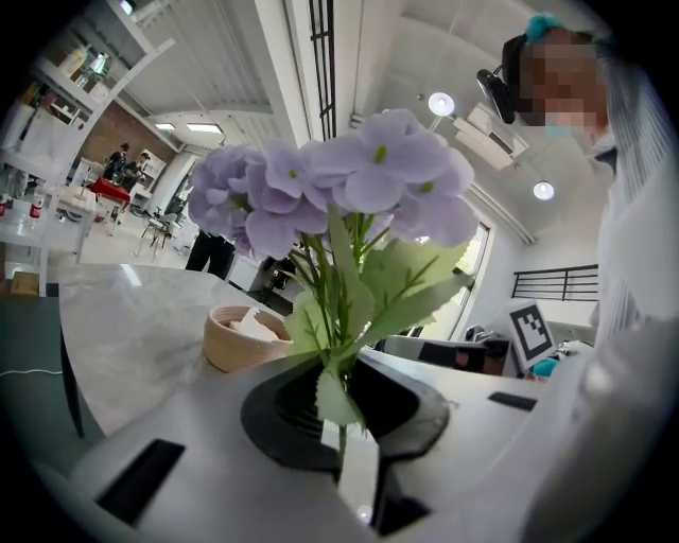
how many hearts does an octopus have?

An octopus has three hearts.

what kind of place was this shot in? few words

Indoor open workspace or lab

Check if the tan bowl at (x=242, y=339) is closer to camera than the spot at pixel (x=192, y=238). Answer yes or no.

yes

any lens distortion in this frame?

Yes, it's a strong fisheye view with curved lines and dark corners.

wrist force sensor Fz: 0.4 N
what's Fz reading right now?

The wrist force sensor reads 0.4 N on Fz.

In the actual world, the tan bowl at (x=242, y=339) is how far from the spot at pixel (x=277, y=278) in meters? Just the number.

2.57

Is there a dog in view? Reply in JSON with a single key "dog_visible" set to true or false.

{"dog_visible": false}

